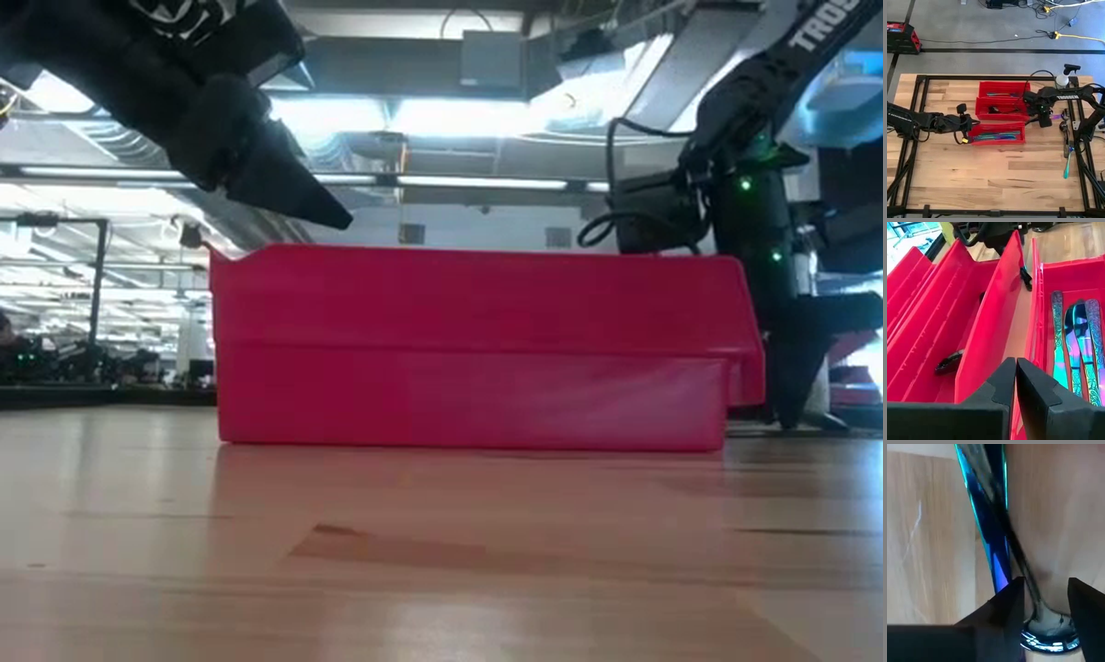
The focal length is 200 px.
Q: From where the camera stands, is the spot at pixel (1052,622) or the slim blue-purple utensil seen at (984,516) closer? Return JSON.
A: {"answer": "slim blue-purple utensil seen at (984,516)"}
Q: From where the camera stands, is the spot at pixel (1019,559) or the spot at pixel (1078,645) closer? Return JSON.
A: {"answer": "spot at pixel (1019,559)"}
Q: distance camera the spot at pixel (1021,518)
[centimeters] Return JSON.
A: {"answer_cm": 9.7}
